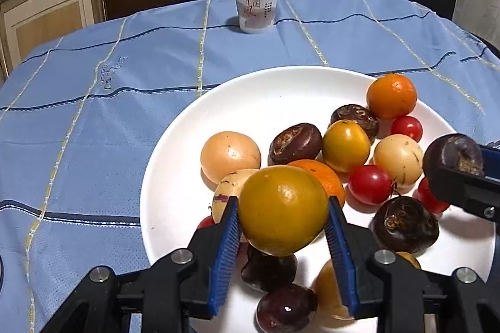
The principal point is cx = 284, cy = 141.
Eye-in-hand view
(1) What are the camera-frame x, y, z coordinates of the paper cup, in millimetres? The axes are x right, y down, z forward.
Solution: [-36, -190, 358]
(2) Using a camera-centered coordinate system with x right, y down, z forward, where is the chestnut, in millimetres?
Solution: [93, 11, 131]
